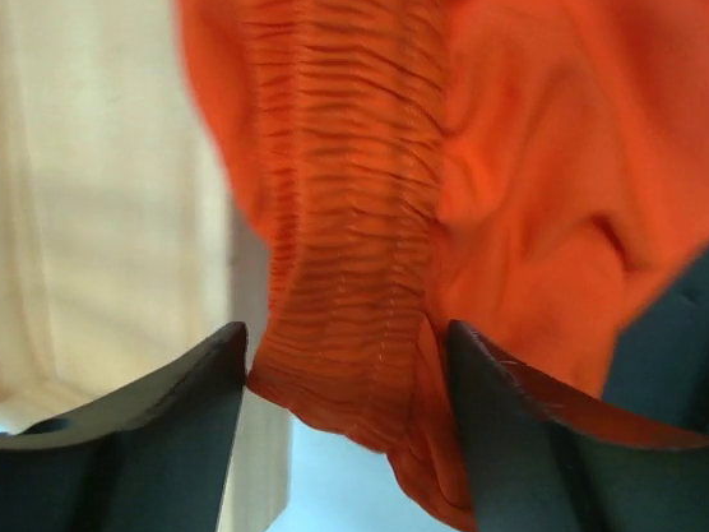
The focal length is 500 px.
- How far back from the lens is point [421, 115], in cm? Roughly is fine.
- 13 cm
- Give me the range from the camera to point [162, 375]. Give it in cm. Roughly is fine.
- 10 cm
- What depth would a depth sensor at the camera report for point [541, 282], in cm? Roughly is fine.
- 15 cm
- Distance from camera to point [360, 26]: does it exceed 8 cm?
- Yes
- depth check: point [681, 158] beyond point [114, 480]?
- Yes
